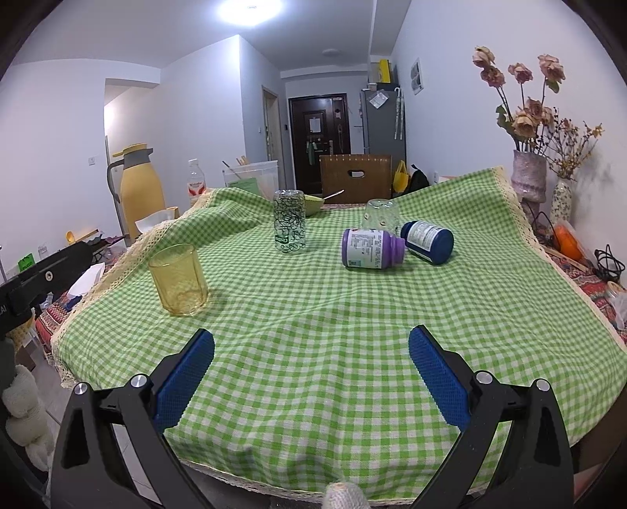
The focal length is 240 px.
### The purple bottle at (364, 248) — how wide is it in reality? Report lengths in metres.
0.061

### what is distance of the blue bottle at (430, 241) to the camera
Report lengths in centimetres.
36.9

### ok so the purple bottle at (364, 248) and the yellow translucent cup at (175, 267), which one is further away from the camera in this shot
purple bottle

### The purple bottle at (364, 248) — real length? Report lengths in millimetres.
100

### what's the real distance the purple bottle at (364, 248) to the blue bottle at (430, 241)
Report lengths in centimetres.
11.7

